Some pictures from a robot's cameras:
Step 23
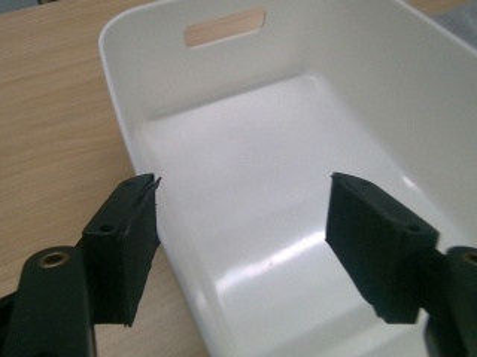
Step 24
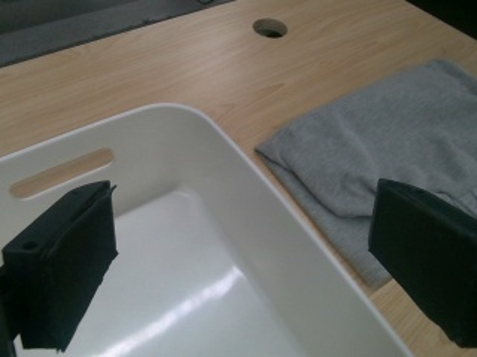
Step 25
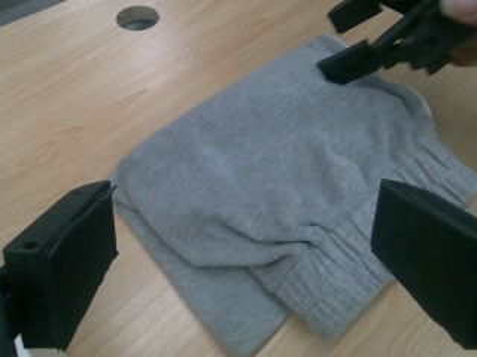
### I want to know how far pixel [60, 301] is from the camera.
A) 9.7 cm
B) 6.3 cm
B

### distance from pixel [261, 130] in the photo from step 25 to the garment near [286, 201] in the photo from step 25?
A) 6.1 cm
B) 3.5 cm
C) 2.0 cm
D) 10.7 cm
A

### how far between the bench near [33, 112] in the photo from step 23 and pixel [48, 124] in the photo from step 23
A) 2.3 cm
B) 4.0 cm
A

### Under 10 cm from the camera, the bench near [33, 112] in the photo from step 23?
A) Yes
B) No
B

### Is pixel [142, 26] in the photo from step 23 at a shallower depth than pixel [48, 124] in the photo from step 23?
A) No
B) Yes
B

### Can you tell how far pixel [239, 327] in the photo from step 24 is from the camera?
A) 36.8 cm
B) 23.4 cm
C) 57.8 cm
B

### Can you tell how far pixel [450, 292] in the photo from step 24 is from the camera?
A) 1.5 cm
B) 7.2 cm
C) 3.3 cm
B

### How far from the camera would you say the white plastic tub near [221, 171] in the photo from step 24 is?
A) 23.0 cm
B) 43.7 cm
A

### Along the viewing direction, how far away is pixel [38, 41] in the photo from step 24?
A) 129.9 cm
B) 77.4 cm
A

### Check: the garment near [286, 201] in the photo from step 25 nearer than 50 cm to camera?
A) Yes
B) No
A

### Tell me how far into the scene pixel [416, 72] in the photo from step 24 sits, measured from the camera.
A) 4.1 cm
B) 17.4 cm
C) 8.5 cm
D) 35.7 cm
D

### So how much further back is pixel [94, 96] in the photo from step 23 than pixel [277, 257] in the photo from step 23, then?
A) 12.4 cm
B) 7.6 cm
B

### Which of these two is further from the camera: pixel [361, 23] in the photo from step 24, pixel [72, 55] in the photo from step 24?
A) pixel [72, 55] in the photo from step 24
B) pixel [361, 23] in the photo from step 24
B

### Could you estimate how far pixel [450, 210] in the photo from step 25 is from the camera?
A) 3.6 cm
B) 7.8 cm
B

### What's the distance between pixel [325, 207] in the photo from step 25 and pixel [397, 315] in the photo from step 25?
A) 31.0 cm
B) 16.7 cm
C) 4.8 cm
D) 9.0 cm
D

